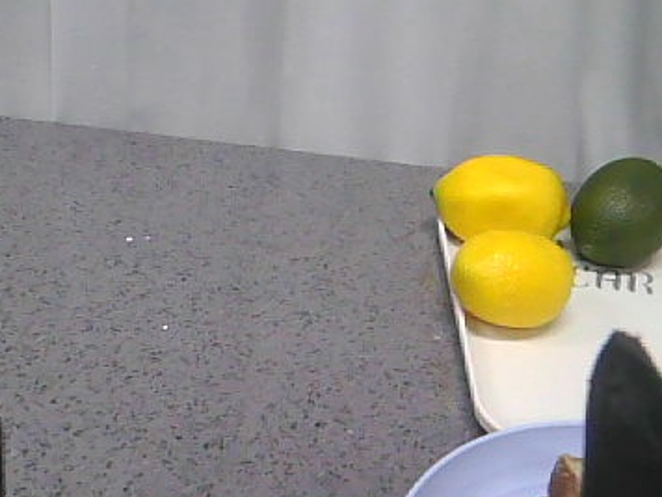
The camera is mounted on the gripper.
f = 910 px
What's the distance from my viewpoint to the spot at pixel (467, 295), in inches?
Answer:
20.5 inches or so.
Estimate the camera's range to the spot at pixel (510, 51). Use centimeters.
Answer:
The camera is 71.4 centimeters from the spot at pixel (510, 51).
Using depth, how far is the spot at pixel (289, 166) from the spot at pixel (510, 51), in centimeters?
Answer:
Best guess: 19.5 centimeters.
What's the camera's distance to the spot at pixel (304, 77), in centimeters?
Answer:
Depth: 73.3 centimeters.
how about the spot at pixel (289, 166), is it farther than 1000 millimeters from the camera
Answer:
No.
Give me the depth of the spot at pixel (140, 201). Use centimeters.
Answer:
Around 63.9 centimeters.
